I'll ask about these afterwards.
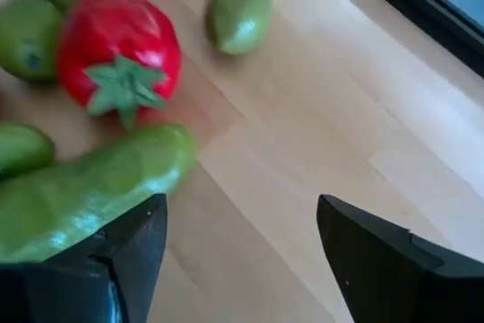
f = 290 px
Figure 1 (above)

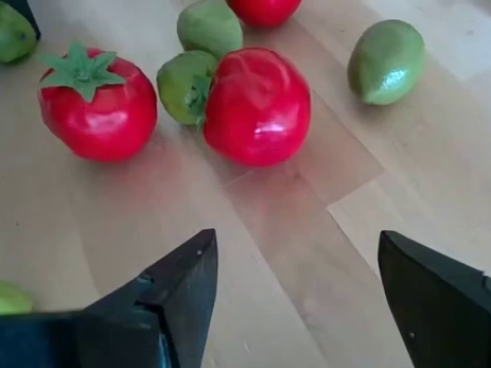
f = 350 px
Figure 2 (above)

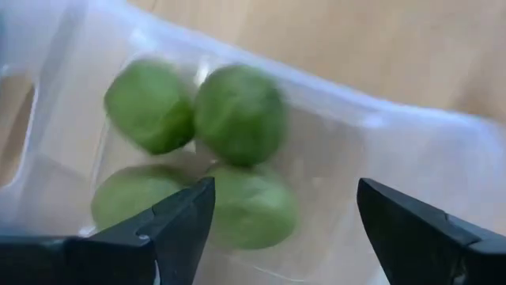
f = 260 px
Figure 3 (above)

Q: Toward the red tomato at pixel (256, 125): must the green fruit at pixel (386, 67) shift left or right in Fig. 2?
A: left
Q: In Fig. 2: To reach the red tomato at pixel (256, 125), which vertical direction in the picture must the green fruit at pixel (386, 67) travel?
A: down
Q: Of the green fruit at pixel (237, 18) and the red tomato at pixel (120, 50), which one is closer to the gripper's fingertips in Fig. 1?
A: the red tomato
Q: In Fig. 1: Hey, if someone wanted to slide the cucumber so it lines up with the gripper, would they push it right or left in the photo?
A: right
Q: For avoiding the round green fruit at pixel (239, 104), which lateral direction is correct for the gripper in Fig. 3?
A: right
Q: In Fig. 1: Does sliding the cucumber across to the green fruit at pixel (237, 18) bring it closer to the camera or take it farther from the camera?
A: farther
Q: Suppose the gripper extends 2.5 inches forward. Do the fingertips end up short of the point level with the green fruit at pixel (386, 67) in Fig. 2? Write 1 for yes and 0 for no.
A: 1
